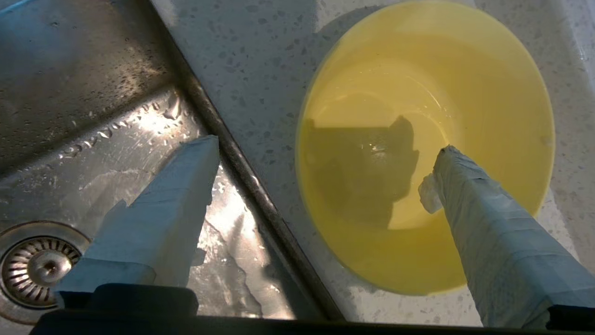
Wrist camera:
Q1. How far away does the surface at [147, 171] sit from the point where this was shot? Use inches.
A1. Close to 14.4in.

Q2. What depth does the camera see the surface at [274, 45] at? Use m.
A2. The depth is 0.159m.

